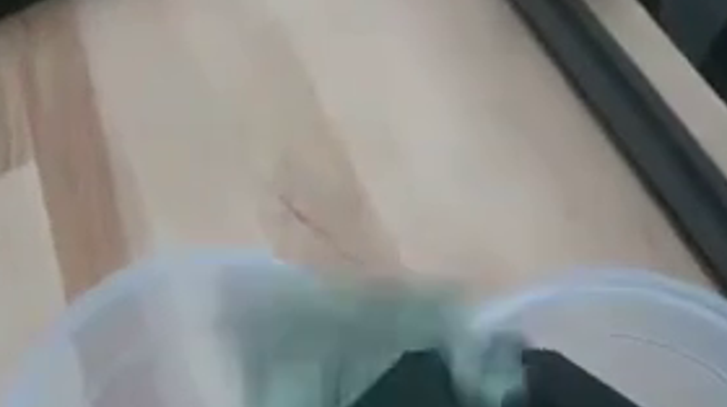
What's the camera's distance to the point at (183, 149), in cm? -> 38.6 cm
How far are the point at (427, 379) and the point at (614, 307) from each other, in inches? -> 5.2 in
